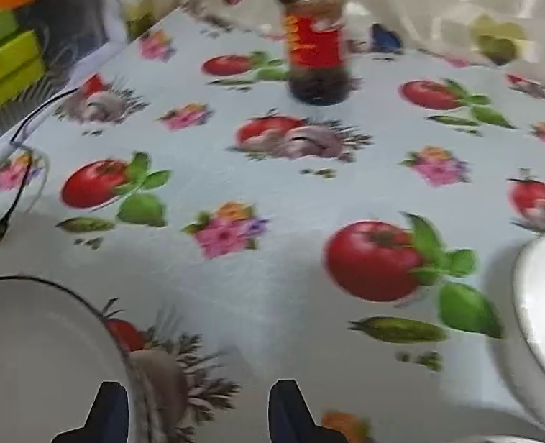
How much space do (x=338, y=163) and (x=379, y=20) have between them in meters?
0.274

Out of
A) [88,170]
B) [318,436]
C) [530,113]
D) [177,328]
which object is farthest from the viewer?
[530,113]

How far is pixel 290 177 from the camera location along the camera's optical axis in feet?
1.153

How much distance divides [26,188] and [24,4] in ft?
1.014

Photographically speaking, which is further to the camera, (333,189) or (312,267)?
(333,189)

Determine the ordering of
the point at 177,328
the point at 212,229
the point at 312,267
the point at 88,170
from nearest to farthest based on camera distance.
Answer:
the point at 177,328
the point at 312,267
the point at 212,229
the point at 88,170

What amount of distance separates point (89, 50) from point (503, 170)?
2.094 feet

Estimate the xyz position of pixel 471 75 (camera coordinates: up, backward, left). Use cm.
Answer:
(18.1, -48.5, -24.7)

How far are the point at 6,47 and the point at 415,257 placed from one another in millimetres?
521

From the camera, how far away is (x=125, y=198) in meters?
0.350

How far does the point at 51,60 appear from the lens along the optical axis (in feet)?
1.939

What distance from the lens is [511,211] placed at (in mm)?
312

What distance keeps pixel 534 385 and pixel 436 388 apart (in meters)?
0.061

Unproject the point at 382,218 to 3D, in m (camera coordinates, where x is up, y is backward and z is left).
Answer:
(0.004, -0.312, -0.079)

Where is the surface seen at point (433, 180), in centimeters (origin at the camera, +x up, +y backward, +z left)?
(3.5, -34.1, -13.1)

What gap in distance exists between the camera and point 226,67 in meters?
0.530

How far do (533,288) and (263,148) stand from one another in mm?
251

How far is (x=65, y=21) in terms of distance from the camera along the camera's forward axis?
0.595 meters

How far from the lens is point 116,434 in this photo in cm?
8.6

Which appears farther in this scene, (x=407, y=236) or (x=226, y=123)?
(x=226, y=123)

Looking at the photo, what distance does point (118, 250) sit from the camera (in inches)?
12.10

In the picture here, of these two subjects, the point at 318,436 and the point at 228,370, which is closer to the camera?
the point at 318,436

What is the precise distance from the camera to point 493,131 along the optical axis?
0.394 meters
